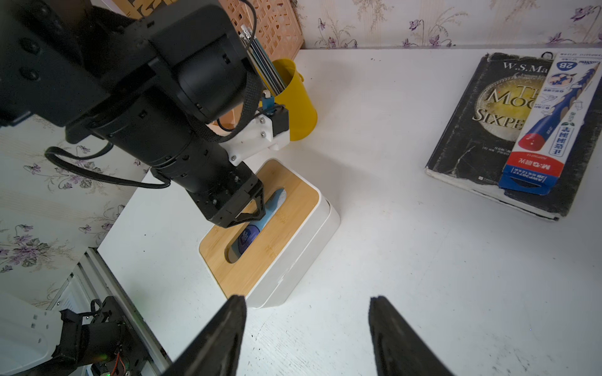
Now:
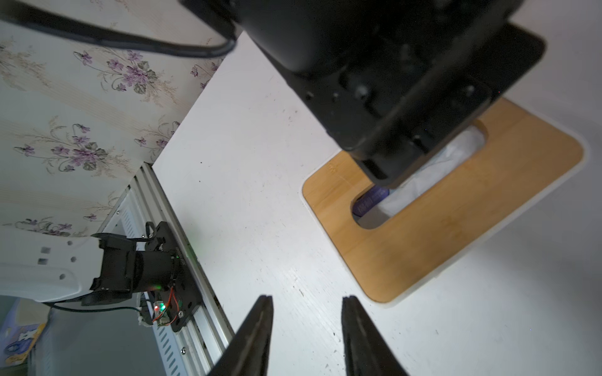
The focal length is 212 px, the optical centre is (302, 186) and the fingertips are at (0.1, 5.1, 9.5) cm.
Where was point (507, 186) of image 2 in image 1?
[292, 220]
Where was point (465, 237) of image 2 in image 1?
[274, 254]
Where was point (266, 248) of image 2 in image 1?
[201, 289]
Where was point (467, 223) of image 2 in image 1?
[275, 246]
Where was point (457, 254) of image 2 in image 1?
[271, 264]
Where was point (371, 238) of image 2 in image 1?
[233, 268]
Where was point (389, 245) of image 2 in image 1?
[241, 270]
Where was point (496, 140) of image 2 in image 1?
[289, 197]
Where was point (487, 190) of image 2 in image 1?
[284, 225]
